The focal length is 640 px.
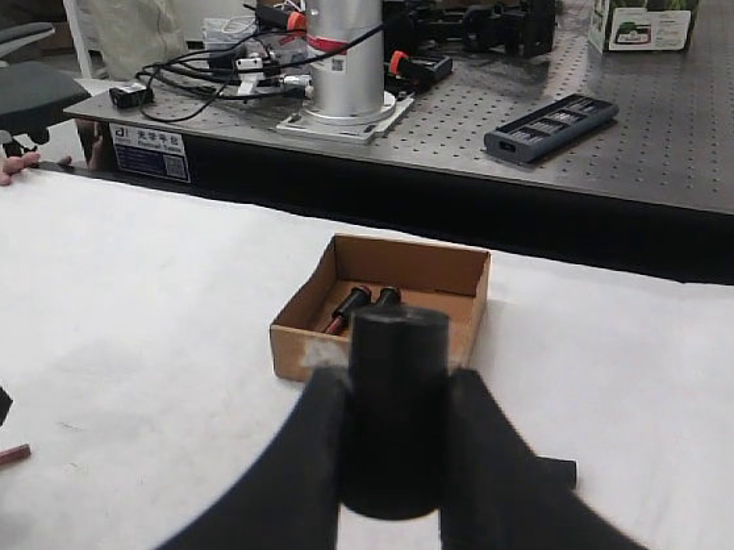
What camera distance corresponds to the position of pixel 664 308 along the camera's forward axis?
570 millimetres

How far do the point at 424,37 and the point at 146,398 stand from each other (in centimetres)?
79.9

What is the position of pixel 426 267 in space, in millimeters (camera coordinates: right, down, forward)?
(56, -7, 589)

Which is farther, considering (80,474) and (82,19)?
(82,19)

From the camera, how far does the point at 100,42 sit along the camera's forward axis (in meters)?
3.14

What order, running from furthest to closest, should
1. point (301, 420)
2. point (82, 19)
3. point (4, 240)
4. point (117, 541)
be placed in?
point (82, 19) → point (4, 240) → point (117, 541) → point (301, 420)

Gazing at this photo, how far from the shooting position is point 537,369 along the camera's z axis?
0.52m

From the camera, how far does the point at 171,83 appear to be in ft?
3.08

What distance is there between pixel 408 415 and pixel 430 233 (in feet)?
2.07

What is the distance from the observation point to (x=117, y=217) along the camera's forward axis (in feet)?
2.48

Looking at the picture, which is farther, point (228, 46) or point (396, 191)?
point (228, 46)

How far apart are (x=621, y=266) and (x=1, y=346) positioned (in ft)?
1.95

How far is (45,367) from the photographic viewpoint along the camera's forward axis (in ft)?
1.79

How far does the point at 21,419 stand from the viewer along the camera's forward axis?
500 millimetres

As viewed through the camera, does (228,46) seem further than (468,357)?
Yes

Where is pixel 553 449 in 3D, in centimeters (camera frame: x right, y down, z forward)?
(13.0, 12.2, 44.9)

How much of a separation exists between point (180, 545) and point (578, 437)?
0.43 meters

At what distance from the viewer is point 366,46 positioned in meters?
0.76

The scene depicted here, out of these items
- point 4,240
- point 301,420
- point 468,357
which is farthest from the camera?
point 4,240

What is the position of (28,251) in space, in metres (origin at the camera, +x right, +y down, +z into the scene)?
(-0.360, -0.025, 0.700)

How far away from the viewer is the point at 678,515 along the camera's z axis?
40.2cm

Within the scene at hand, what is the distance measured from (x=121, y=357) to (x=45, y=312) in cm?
11.3

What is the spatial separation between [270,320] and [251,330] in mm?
21
